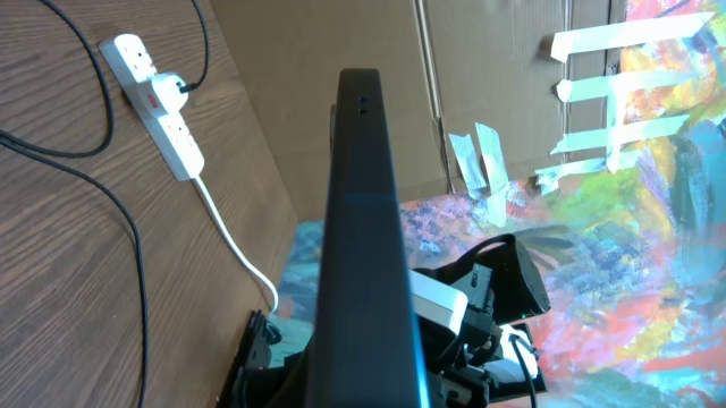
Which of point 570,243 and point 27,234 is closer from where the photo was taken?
point 27,234

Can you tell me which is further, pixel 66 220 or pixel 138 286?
pixel 138 286

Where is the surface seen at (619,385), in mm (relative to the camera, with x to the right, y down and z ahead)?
(1029, 729, 1467)

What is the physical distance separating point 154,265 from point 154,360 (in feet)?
0.382

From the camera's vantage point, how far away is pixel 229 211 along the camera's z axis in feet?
2.275

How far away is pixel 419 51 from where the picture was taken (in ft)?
2.760

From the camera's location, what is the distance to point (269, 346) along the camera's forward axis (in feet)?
2.247

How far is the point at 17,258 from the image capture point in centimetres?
31.9

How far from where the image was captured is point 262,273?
2.531 feet

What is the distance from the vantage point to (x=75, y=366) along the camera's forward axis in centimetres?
34.8

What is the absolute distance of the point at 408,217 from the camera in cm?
108.2

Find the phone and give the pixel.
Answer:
[365, 227]

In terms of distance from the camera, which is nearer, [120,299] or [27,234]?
[27,234]

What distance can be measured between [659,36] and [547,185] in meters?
0.410

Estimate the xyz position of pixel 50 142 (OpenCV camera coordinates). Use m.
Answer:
(-0.319, -0.064, 0.371)

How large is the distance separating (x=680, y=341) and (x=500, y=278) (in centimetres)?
155.3

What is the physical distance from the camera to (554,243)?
1.123m

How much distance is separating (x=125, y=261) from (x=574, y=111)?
0.982 m
